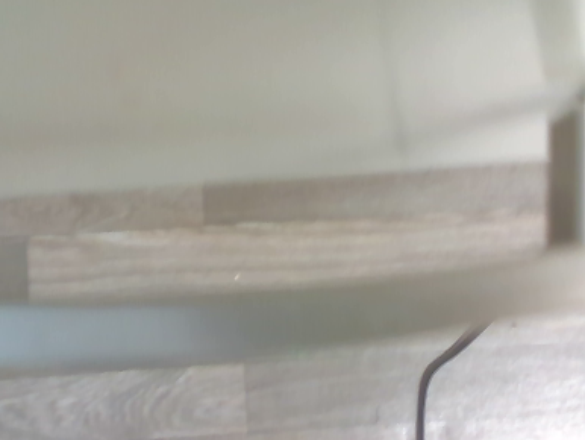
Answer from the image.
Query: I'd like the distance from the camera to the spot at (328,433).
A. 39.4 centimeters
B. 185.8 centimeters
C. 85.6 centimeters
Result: C.
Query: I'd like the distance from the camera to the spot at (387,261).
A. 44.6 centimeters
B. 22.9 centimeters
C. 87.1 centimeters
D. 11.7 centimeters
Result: C.
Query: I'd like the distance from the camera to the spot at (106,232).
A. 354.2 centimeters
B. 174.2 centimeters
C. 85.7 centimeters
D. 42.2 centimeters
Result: C.
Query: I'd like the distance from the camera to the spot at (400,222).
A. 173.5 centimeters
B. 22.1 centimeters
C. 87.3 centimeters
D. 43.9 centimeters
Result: C.
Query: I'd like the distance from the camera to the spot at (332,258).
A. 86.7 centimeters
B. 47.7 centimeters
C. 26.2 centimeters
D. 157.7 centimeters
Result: A.
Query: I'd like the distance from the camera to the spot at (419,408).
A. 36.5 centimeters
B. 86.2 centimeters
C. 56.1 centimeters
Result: B.
